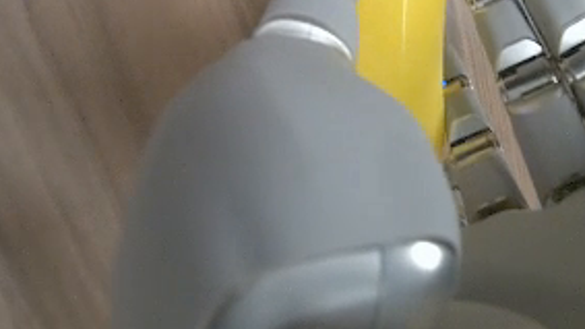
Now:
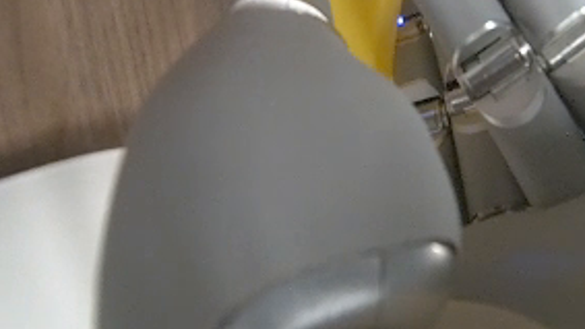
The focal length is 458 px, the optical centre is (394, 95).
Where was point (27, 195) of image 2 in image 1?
out of view
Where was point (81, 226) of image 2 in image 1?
out of view
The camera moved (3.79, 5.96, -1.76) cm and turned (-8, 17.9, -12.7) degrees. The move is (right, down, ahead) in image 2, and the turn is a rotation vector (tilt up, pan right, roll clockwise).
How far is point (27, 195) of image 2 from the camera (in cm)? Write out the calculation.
Match in image 1: out of view, so can't triangulate
Depth by eye ~ 17.6 cm
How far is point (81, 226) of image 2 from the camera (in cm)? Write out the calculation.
Match in image 1: out of view, so can't triangulate
Depth by eye ~ 20.2 cm
